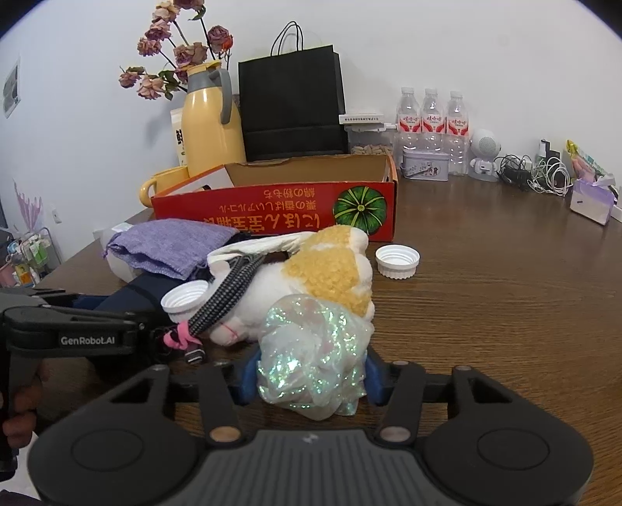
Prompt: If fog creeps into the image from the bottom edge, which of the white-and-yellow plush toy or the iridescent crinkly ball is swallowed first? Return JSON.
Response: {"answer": "the iridescent crinkly ball"}

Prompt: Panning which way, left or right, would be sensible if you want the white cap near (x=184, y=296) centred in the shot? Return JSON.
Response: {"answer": "left"}

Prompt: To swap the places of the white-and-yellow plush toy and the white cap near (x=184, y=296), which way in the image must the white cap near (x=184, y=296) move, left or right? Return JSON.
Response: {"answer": "right"}

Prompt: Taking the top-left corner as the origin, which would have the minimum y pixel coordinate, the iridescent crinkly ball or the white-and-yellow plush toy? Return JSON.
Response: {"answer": "the white-and-yellow plush toy"}

